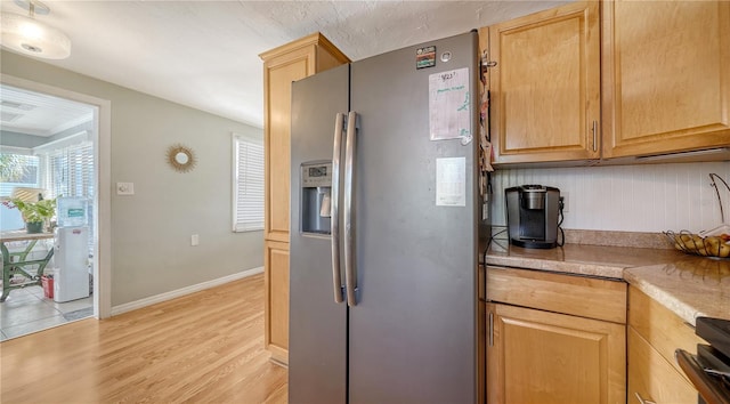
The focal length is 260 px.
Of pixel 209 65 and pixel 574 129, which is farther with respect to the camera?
pixel 209 65

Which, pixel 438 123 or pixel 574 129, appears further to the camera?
pixel 574 129

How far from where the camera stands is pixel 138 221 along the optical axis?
107 inches

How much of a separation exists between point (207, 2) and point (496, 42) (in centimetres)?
165

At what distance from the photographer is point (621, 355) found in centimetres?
93

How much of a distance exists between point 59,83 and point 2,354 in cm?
214

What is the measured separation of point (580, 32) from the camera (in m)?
1.24

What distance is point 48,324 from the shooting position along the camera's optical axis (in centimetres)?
234

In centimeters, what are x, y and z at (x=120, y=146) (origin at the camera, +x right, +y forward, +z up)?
(-242, 258, 55)

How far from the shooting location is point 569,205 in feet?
5.01

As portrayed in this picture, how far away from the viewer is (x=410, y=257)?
1.01 m

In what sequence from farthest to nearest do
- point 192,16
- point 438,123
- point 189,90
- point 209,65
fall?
1. point 189,90
2. point 209,65
3. point 192,16
4. point 438,123

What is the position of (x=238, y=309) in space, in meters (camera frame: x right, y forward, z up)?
(-1.30, 2.69, -1.11)

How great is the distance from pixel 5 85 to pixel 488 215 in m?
3.55

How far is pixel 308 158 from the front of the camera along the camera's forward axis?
51.0 inches

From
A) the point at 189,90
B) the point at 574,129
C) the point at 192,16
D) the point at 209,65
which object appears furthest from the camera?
the point at 189,90

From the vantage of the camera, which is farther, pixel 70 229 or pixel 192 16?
pixel 70 229

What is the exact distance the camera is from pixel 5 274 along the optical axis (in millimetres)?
2887

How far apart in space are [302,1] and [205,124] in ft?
8.31

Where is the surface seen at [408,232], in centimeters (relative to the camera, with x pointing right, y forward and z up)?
(17, 102, -12)

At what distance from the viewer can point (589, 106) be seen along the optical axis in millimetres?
1227

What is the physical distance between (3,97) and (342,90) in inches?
157

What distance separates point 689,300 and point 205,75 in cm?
319
